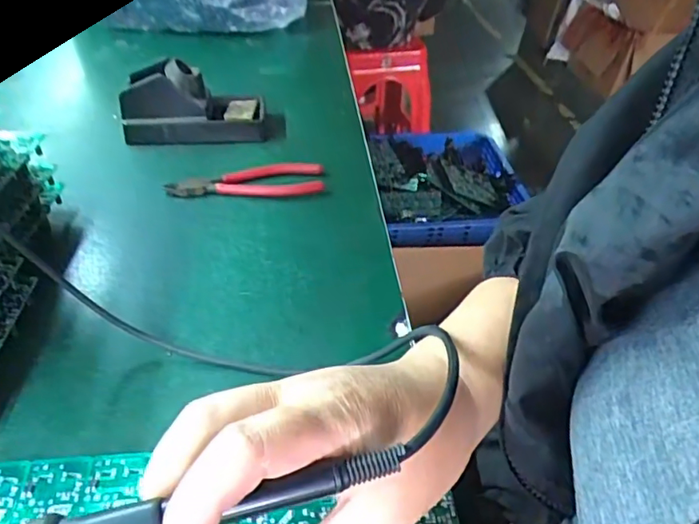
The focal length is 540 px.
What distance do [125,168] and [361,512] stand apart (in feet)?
1.44

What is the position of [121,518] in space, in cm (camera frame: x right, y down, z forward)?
(-8.0, 9.0, 19.1)

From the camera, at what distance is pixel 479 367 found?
0.27m

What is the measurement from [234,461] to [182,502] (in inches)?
0.88

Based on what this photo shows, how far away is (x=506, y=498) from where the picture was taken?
32.6 centimetres

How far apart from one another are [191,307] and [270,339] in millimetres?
73

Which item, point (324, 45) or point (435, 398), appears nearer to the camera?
point (435, 398)

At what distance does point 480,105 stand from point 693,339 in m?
2.74

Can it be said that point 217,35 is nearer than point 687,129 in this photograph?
No

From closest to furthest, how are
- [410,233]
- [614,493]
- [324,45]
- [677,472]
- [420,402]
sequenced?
[677,472], [614,493], [420,402], [324,45], [410,233]

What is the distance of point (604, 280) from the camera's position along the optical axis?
19.2cm

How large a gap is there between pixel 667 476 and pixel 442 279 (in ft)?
3.36

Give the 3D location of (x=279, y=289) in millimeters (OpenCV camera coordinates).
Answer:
(-55, 22, 433)

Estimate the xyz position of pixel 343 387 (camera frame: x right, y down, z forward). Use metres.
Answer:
(-0.002, 0.051, 0.223)

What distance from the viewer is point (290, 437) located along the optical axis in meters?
0.20

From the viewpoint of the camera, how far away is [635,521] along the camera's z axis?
0.19 metres

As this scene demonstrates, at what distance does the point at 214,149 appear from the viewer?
58.4 cm

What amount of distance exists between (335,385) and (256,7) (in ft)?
2.16

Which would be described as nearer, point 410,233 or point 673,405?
point 673,405

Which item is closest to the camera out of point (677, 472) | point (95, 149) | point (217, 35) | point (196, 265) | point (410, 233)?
point (677, 472)

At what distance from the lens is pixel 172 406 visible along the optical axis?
1.162ft

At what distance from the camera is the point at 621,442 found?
0.679ft

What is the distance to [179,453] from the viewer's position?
205mm
